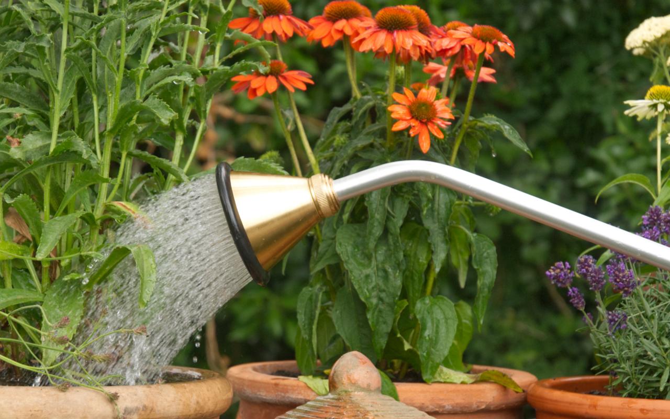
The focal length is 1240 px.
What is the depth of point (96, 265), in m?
1.011
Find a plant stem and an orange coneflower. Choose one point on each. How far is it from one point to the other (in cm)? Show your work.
Plant stem: at (466, 110), depth ~ 117.0 cm
Orange coneflower: at (271, 80), depth ~ 117.4 cm
Offset across the image ~ 18.6 cm
Depth offset = 117.4 - 117.0 = 0.4 cm
Distance = sqrt(offset across the image**2 + depth offset**2) = sqrt(18.6**2 + 0.4**2) = 18.6 cm
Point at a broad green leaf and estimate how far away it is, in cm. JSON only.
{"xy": [372, 277], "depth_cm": 110.9}
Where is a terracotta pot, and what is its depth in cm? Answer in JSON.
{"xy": [417, 395], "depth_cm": 106.1}
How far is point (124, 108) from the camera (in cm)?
98.9
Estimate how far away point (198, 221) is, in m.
0.934
